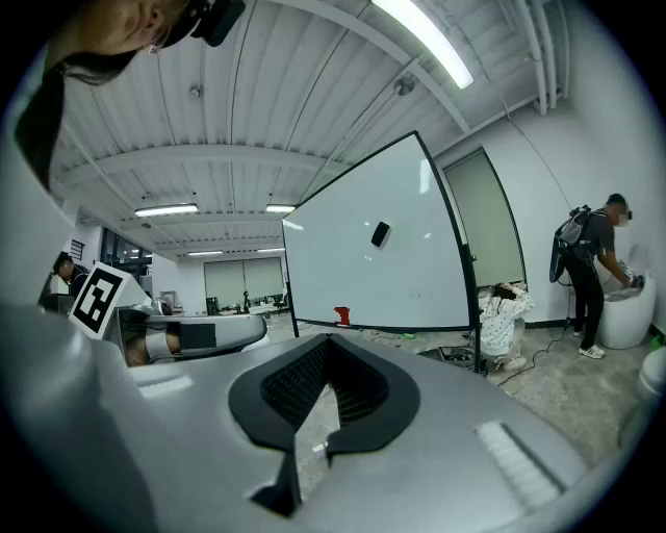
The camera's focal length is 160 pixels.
depth order the spot at pixel (219, 347) vs the eraser at (379, 233) - farther: The eraser at (379, 233).
the spot at pixel (275, 296) camera distance: 416 cm.
the spot at pixel (416, 272) distance from lens: 57 cm.
the eraser at (379, 233) to the spot at pixel (275, 296) straight line: 408 cm.
